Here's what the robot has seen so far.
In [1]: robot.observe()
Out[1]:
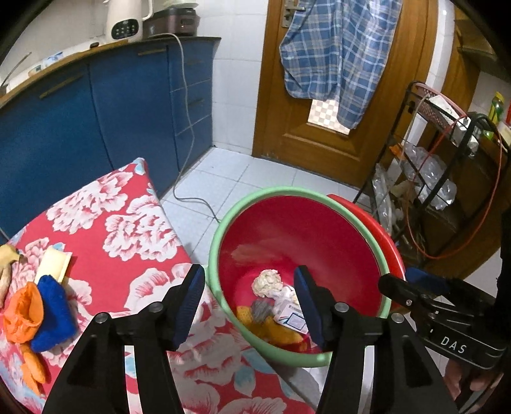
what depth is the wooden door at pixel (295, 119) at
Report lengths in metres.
1.009 m

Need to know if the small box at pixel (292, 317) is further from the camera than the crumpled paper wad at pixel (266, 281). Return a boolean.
False

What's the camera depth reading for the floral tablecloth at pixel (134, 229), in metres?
0.211 m

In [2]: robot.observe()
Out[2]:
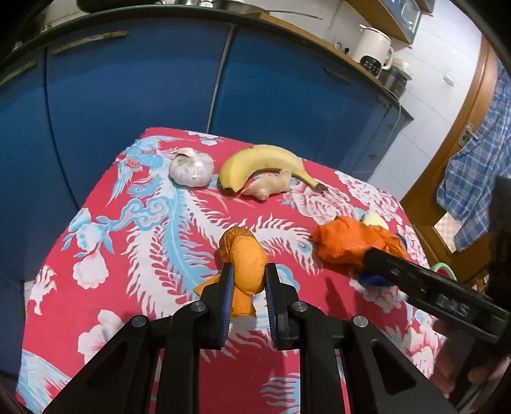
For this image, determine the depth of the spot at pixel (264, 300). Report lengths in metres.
0.161 m

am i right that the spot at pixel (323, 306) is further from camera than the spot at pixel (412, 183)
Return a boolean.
False

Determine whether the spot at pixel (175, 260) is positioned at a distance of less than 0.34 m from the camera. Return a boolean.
True

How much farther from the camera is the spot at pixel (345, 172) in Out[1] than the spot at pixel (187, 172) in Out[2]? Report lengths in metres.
0.927 m

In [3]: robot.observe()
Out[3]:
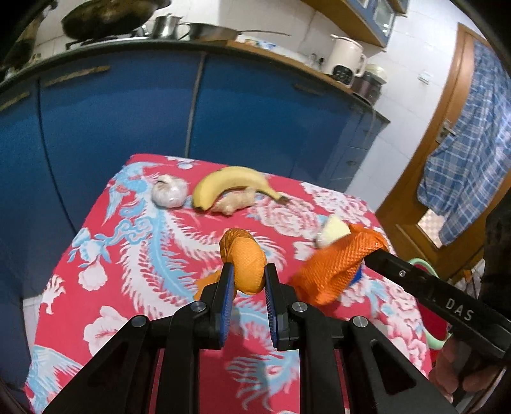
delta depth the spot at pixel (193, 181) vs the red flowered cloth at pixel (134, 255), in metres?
0.129 m

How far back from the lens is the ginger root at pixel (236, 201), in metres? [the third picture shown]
0.292 m

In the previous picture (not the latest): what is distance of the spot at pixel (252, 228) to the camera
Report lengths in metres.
0.212 m

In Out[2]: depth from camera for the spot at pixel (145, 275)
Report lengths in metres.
0.145 m

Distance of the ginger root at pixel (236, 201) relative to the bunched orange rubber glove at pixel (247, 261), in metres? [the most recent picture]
0.183 m

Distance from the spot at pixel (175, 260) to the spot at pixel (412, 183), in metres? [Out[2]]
1.433 m

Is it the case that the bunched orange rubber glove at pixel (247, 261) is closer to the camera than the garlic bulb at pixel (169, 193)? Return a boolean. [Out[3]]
True

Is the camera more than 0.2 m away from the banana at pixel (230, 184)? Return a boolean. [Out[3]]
True

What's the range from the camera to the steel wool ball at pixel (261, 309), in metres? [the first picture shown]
0.380 m

